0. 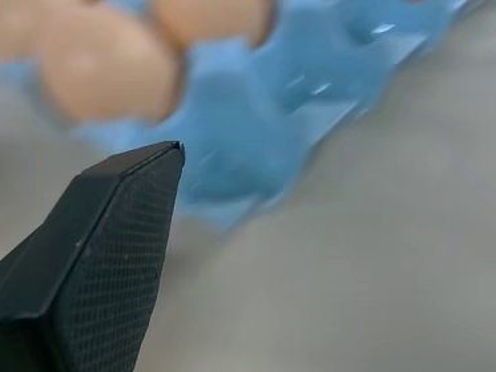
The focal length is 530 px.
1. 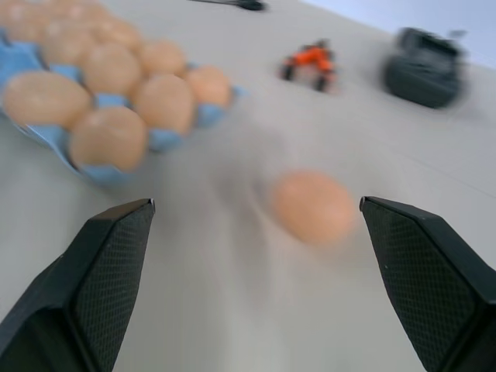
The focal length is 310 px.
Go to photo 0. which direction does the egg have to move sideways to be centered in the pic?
right
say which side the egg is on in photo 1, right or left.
left
